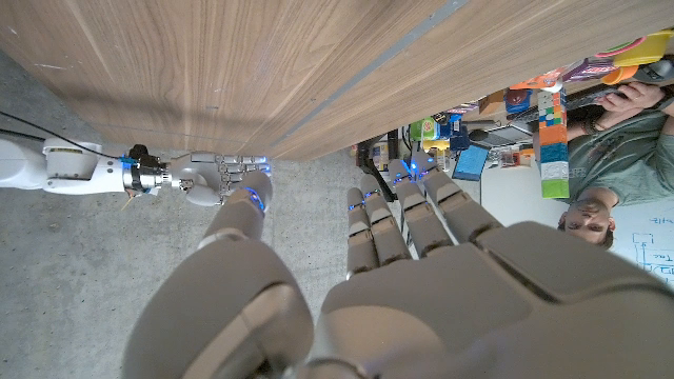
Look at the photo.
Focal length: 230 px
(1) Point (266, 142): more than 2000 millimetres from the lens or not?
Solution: no
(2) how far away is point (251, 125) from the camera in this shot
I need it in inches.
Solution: about 23.3 inches
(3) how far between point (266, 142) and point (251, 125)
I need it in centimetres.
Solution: about 14.3 centimetres
